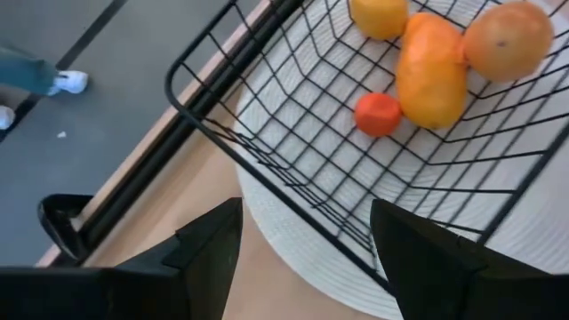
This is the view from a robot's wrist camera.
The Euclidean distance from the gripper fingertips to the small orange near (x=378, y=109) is 183mm.
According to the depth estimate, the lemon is 279mm from the camera.
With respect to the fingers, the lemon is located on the right.
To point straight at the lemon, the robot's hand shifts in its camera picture up.
